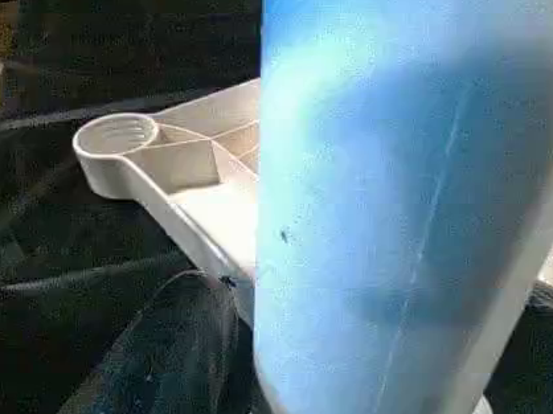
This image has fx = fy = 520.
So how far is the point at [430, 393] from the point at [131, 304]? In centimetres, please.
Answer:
approximately 23 centimetres
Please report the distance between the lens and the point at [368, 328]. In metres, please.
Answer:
approximately 0.06 metres
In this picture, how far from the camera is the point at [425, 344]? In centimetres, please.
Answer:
approximately 6 centimetres
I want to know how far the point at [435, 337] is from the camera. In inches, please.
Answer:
approximately 2 inches
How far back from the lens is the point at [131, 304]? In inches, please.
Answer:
approximately 11 inches
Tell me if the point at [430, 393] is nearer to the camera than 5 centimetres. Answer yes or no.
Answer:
no
